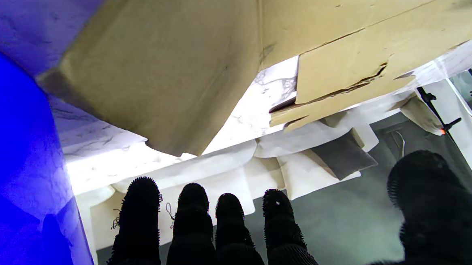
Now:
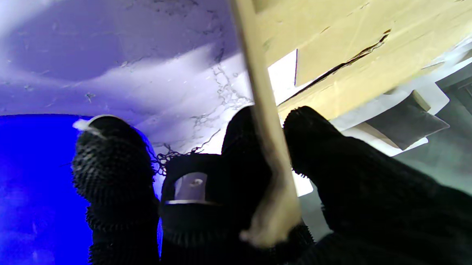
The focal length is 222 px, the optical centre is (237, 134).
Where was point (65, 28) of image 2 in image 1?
out of view
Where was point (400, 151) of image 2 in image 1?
[337, 180]
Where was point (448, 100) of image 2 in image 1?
[378, 141]
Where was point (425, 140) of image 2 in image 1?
[358, 174]
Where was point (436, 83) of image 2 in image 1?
[369, 125]
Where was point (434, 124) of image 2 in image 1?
[366, 160]
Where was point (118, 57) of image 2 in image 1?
out of view
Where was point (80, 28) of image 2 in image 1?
out of view
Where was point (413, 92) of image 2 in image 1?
[352, 129]
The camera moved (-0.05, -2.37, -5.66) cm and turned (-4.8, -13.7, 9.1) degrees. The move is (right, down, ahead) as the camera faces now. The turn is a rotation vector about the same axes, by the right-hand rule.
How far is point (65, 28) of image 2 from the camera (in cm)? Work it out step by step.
Match in image 1: out of view, so can't triangulate
Depth: about 9.1 cm
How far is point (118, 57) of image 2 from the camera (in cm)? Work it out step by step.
Match in image 1: out of view, so can't triangulate
Depth: about 11.6 cm
